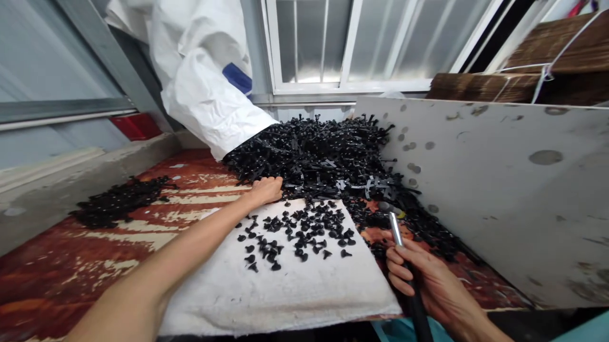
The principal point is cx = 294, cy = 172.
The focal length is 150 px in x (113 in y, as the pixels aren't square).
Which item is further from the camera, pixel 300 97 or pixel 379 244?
pixel 300 97

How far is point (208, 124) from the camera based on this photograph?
42.8cm

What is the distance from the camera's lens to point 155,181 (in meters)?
0.51

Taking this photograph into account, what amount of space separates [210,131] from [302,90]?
0.58 m

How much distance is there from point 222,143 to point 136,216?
0.34 metres

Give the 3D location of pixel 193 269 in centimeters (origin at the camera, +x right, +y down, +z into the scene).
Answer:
(-13.1, 16.7, 19.2)

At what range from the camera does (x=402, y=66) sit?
27.81 inches

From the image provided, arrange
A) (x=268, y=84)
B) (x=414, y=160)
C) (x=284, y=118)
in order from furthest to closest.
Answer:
(x=284, y=118) → (x=268, y=84) → (x=414, y=160)

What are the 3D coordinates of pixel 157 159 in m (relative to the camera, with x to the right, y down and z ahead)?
(-0.627, -0.080, 0.680)

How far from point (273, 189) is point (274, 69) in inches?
30.28

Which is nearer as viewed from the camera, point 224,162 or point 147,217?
point 147,217

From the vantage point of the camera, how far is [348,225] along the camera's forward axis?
31.8 cm

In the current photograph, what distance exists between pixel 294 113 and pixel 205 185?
673 millimetres

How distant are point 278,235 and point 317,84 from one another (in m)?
0.90

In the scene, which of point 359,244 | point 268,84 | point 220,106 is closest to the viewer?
point 359,244

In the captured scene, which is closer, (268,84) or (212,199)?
(212,199)

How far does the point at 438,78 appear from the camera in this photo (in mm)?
562

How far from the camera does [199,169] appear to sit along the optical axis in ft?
2.02

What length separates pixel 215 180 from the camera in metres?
0.54

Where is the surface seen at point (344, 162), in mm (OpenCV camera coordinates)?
(151, -40, 439)

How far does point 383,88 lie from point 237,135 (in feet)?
2.50

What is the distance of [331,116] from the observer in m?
0.88

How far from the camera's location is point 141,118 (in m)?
0.70
